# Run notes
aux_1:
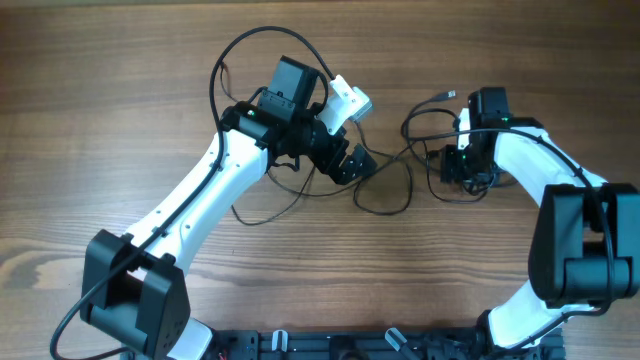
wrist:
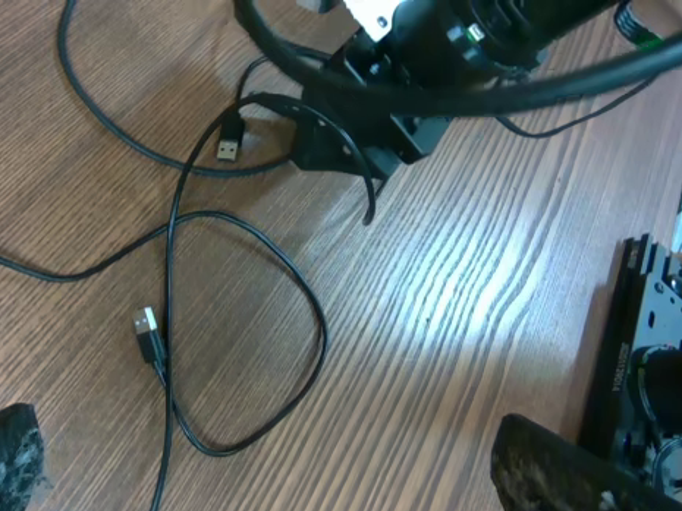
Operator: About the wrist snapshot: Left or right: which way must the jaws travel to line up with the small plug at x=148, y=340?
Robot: left
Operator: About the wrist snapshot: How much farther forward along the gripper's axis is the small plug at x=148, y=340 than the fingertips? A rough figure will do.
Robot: 135 mm
